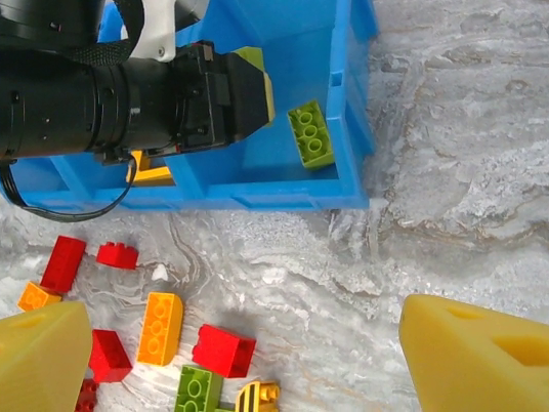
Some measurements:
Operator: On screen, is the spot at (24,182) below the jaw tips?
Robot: no
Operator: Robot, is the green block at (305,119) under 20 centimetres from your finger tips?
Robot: no
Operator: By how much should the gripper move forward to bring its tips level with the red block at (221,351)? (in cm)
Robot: 16.0 centimetres
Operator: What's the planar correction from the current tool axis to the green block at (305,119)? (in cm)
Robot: right: 6.4 centimetres / down: 5.3 centimetres
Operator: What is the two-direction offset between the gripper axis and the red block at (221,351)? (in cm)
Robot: left: 1.5 centimetres / down: 20.3 centimetres
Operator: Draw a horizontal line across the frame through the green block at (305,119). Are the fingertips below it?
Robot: yes
